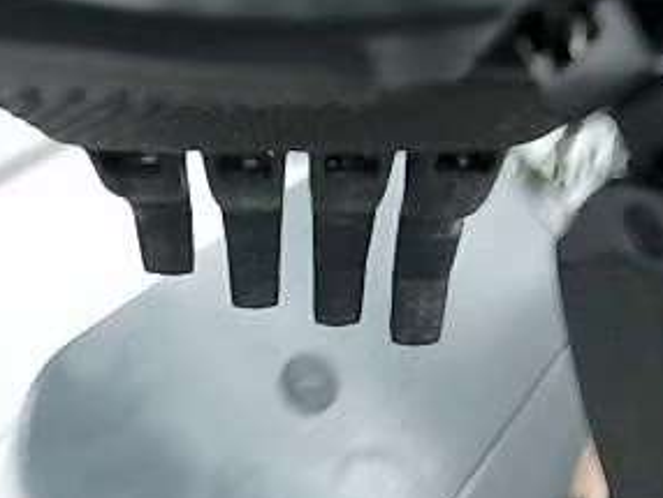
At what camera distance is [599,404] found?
3.13 inches

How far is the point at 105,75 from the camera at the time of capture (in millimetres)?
66

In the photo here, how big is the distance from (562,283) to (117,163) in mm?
62

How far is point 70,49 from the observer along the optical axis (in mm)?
62

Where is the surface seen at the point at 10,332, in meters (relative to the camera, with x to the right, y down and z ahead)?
(-0.285, 0.072, 0.613)

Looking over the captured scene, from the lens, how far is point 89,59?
6.3 cm

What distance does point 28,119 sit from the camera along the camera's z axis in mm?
77

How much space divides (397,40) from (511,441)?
0.799ft

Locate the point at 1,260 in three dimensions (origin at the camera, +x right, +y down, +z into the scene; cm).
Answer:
(-30.2, 0.9, 64.2)

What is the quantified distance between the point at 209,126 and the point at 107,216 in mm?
667

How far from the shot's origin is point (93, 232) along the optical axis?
697 mm

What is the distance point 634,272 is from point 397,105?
0.028m

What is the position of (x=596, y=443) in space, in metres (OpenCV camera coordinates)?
(0.031, 0.023, 0.082)

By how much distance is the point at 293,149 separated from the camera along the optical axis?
8.2 cm

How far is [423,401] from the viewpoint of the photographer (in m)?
0.266

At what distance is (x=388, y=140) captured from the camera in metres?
0.078
